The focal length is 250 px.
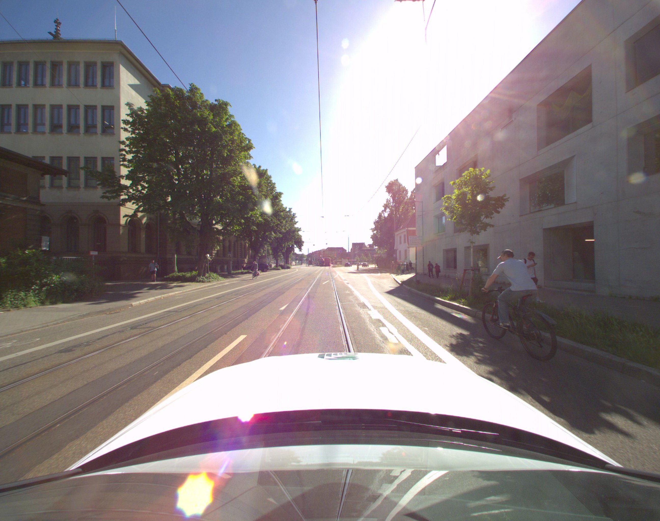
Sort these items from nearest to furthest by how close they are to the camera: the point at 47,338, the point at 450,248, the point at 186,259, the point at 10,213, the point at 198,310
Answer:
the point at 47,338, the point at 198,310, the point at 10,213, the point at 450,248, the point at 186,259

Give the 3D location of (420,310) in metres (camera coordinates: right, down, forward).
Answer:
(2.70, 1.62, 7.77)

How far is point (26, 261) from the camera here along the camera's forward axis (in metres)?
9.33

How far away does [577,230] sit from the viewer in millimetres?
12955

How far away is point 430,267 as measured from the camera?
2299cm

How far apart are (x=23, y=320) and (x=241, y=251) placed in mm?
41811

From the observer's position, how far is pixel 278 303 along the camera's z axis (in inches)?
368

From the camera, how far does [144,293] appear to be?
13.7m

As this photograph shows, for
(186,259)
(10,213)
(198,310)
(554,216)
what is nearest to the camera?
(198,310)

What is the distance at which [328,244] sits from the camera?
55029 millimetres

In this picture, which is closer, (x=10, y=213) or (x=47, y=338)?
(x=47, y=338)

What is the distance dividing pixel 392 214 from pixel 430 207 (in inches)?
1570

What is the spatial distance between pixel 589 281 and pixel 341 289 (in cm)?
1154

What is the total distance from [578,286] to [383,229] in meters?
55.8

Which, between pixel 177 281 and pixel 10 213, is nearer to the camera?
pixel 10 213

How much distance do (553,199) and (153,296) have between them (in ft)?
76.9

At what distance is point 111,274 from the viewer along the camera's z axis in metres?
20.2

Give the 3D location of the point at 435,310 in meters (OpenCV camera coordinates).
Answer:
(3.21, 1.63, 7.90)

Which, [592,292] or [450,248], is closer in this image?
[592,292]

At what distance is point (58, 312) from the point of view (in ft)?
27.4

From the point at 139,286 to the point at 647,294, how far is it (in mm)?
25475

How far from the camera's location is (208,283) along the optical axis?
20.6 meters

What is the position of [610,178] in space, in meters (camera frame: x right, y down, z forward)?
(10.85, -3.10, 9.69)
